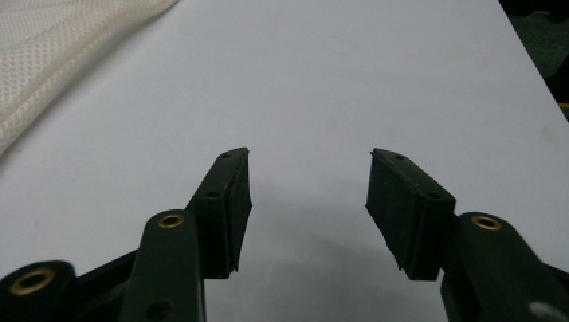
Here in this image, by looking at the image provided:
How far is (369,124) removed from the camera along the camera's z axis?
0.563ft

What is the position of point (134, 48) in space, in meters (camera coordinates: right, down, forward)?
(-0.123, -0.093, 0.239)

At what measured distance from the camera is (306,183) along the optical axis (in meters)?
0.15

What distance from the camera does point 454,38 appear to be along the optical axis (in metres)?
0.23

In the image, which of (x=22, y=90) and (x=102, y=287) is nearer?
(x=102, y=287)

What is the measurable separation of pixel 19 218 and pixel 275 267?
0.13m

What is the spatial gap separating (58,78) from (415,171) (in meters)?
0.23

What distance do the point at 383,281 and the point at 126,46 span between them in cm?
25.6

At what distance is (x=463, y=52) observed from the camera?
0.21 meters

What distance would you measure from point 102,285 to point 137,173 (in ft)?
0.34

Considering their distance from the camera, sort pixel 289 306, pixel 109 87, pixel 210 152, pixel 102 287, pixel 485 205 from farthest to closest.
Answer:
pixel 109 87 > pixel 210 152 > pixel 485 205 > pixel 289 306 > pixel 102 287

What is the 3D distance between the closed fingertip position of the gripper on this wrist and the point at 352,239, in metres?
0.04

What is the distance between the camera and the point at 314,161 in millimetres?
156

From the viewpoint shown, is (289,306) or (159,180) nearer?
(289,306)

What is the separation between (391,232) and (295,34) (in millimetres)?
202

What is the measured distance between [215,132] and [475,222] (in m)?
0.14

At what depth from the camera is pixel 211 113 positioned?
7.27 inches

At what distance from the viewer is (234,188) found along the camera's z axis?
80mm

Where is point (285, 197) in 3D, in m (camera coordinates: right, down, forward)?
(0.001, 0.018, 0.143)

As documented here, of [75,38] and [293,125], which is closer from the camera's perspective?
[293,125]

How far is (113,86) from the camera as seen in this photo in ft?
0.68

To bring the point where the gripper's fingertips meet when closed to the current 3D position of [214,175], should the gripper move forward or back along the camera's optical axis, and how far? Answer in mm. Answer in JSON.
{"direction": "back", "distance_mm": 27}

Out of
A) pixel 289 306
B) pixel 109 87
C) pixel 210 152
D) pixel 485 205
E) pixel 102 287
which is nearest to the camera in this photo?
pixel 102 287

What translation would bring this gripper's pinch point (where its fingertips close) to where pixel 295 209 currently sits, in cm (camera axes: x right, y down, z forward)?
(-0.3, 1.5, 2.6)

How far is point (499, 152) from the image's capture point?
0.506 feet

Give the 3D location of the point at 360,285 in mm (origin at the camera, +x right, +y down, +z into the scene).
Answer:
(31, 49, 116)

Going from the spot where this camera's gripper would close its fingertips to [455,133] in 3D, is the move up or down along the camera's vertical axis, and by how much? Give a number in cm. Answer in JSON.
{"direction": "up", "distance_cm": 2.4}
